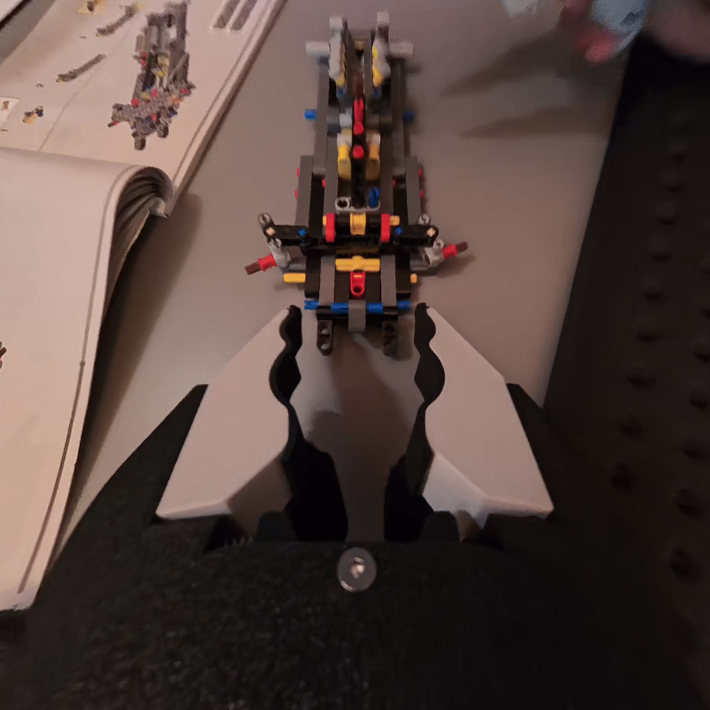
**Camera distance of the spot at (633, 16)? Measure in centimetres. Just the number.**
15.5

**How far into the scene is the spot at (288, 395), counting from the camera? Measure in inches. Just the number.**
4.1

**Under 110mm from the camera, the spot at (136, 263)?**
no

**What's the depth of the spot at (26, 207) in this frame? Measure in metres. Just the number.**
0.184

